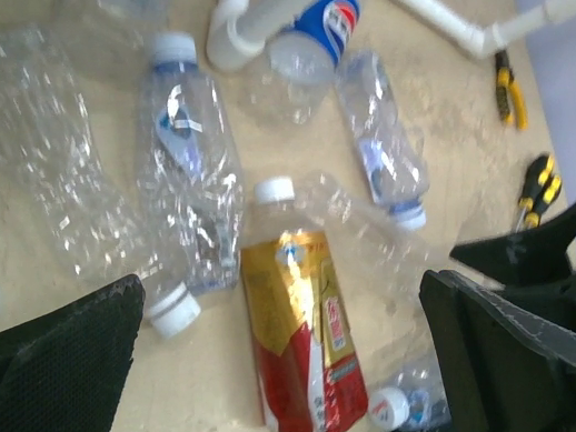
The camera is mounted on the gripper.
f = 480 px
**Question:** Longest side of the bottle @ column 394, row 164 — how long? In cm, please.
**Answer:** 18.0 centimeters.

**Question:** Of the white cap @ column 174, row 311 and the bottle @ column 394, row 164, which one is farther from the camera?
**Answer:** The bottle.

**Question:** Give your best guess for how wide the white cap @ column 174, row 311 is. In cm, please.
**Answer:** 2.9 centimeters.

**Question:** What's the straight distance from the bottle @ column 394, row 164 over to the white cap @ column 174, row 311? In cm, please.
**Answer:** 25.2 centimeters.

